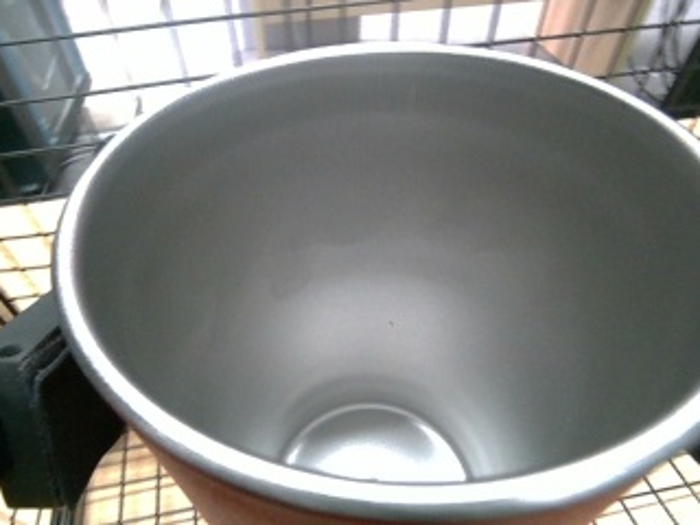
the spot at (33, 125) or the spot at (383, 51) nearer to camera

The spot at (383, 51).

The spot at (414, 51) — depth?

~0.079 meters.

Estimate depth: the spot at (110, 473).

~0.173 meters.

what is distance of the spot at (44, 31) to the camera

~1.327 meters.

How far away from the viewer does the spot at (3, 92) sit?

~1.031 meters.

